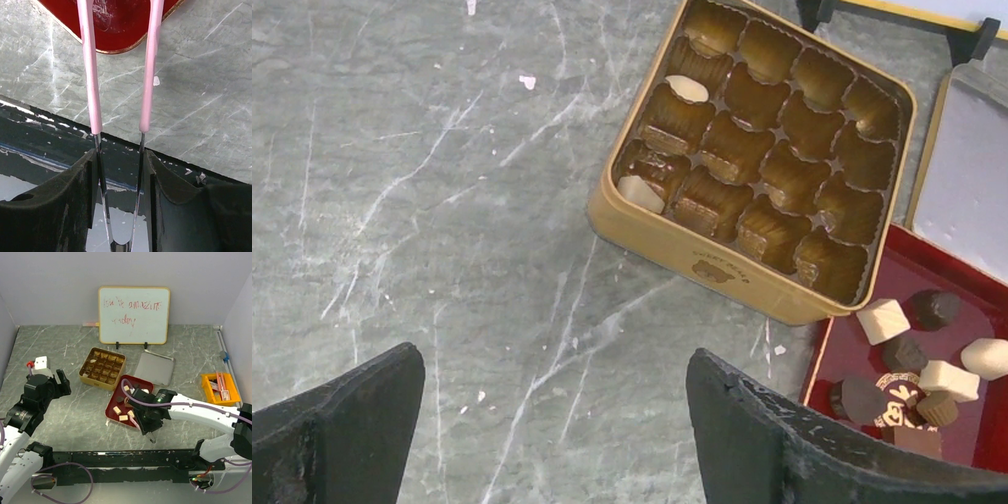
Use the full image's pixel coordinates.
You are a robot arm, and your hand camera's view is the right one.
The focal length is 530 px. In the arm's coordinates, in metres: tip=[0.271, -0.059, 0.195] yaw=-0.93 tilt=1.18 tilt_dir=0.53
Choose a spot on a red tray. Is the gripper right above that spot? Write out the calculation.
Red tray: at (1004, 430)
Going straight down, the gripper lands at: (492, 401)
Gap right in the image ~ 0.365 m
Gap up in the image ~ -0.014 m
Image right, in the arm's axes = (cos(yaw), sin(yaw)) = (cos(-0.93), sin(-0.93)) = (0.598, -0.802)
Image up, in the arm's axes = (-sin(yaw), cos(yaw)) = (0.802, 0.598)
Move = gap right * image right + gap up * image up = 0.365 * (0.598, -0.802) + (-0.014) * (0.802, 0.598) = (0.207, -0.301) m
Target = tip + move = (0.271, -0.059) + (0.207, -0.301) = (0.478, -0.360) m
Distance to move = sqrt(0.207**2 + (-0.301)**2) = 0.365 m
Lined up (within 0.02 m)? 0.365 >= 0.02, so no
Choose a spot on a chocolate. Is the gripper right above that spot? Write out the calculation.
Chocolate: at (952, 380)
Going straight down, the gripper lands at: (492, 401)
Gap right in the image ~ 0.317 m
Gap up in the image ~ 0.020 m
Image right, in the arm's axes = (cos(yaw), sin(yaw)) = (cos(-0.93), sin(-0.93)) = (0.598, -0.802)
Image up, in the arm's axes = (-sin(yaw), cos(yaw)) = (0.802, 0.598)
Move = gap right * image right + gap up * image up = 0.317 * (0.598, -0.802) + 0.020 * (0.802, 0.598) = (0.206, -0.242) m
Target = tip + move = (0.271, -0.059) + (0.206, -0.242) = (0.477, -0.301) m
Distance to move = sqrt(0.206**2 + (-0.242)**2) = 0.318 m
Lined up (within 0.02 m)? 0.318 >= 0.02, so no
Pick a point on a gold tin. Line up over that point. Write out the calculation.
Gold tin: at (693, 247)
Going straight down, the gripper lands at: (492, 401)
Gap right in the image ~ 0.113 m
Gap up in the image ~ 0.093 m
Image right, in the arm's axes = (cos(yaw), sin(yaw)) = (cos(-0.93), sin(-0.93)) = (0.598, -0.802)
Image up, in the arm's axes = (-sin(yaw), cos(yaw)) = (0.802, 0.598)
Move = gap right * image right + gap up * image up = 0.113 * (0.598, -0.802) + 0.093 * (0.802, 0.598) = (0.142, -0.035) m
Target = tip + move = (0.271, -0.059) + (0.142, -0.035) = (0.413, -0.094) m
Distance to move = sqrt(0.142**2 + (-0.035)**2) = 0.146 m
Lined up before moving (within 0.02 m)? 0.146 >= 0.02, so no
